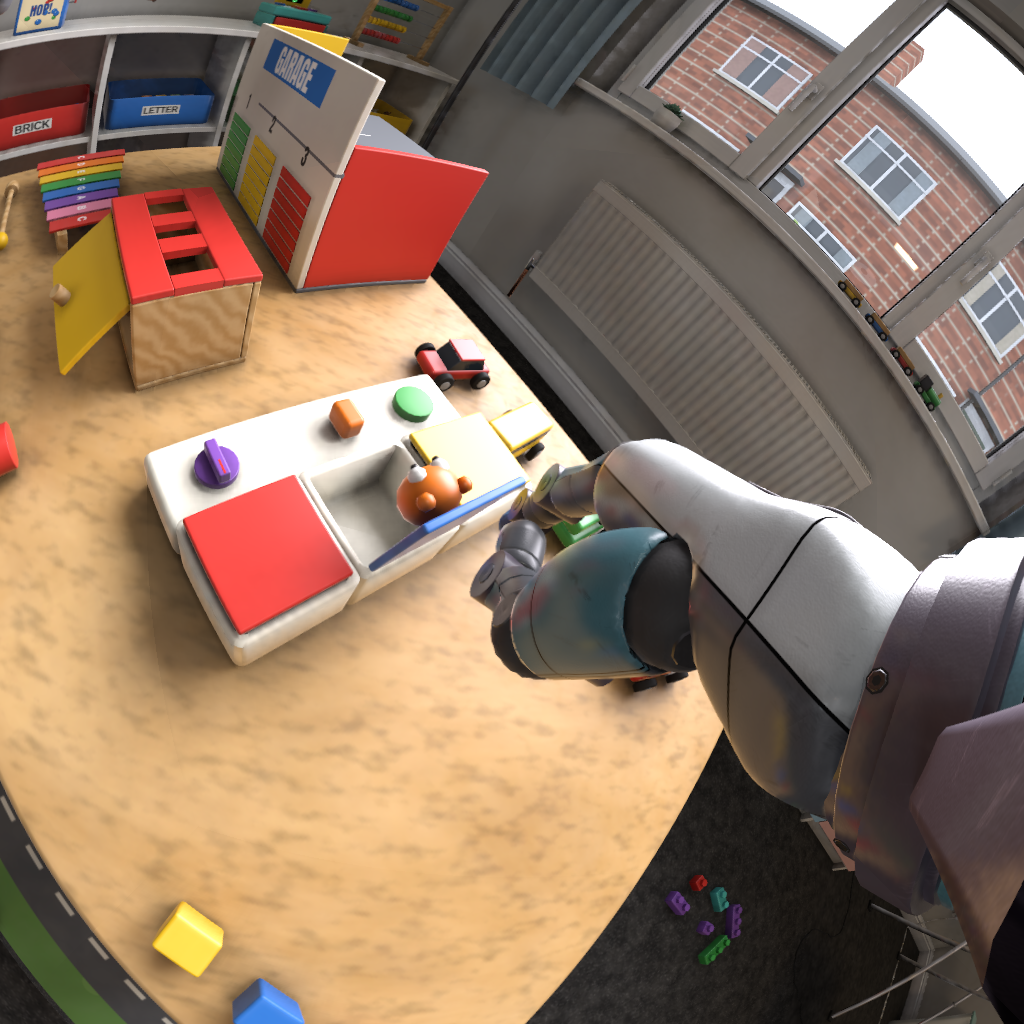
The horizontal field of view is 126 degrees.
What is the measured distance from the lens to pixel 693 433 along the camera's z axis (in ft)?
4.235

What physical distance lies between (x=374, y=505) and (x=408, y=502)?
12.7cm

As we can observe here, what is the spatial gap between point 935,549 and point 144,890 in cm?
170.2

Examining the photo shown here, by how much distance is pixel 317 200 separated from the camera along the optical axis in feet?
1.306

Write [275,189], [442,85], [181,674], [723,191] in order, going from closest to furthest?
1. [181,674]
2. [275,189]
3. [723,191]
4. [442,85]

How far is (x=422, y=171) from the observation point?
0.434m

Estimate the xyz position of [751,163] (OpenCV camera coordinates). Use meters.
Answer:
(0.705, -1.026, 0.969)

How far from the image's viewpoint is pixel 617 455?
0.149m

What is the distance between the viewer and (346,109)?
32.4cm

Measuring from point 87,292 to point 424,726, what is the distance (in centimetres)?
47.6

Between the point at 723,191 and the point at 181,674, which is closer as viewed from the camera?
the point at 181,674

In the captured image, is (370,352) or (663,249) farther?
(663,249)

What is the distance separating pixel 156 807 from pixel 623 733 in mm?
405

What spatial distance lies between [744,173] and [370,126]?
111.0 cm

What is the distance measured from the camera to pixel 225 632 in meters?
0.234

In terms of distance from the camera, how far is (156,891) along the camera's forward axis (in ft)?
0.523

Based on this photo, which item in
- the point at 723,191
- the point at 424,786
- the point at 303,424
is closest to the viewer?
the point at 424,786

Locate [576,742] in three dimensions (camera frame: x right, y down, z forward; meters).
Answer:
(0.059, 0.209, 0.384)

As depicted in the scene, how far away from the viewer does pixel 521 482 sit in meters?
0.297

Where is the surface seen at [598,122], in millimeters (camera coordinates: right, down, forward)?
(283, -1273, 1128)

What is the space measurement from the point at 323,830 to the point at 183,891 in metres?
0.113

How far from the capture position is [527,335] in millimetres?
1625
